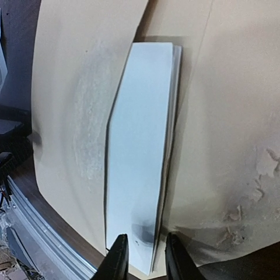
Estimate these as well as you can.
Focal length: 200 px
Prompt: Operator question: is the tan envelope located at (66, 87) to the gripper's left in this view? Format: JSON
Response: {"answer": true}

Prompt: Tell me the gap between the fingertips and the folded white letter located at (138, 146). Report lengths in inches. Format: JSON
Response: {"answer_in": 2.0}

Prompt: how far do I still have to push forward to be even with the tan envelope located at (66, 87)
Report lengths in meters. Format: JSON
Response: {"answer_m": 0.050}

